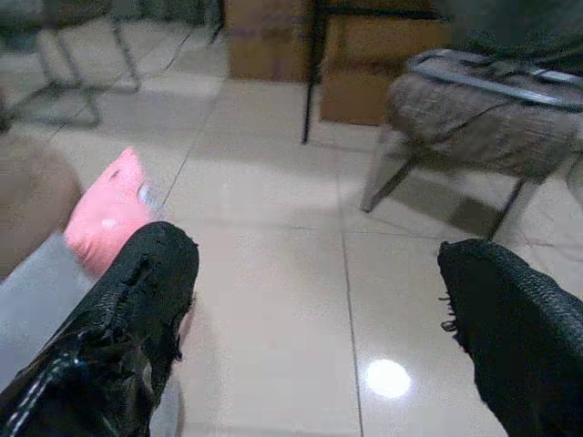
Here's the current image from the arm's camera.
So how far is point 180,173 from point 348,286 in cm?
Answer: 67.0 cm
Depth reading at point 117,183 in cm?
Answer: 62.1 cm
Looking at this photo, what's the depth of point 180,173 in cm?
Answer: 121.3 cm
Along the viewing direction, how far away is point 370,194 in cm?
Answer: 104.9 cm
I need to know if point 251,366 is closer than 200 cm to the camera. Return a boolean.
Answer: true
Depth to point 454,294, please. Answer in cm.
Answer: 10.4 cm
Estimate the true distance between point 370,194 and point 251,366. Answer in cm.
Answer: 56.4 cm
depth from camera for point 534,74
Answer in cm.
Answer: 89.5 cm
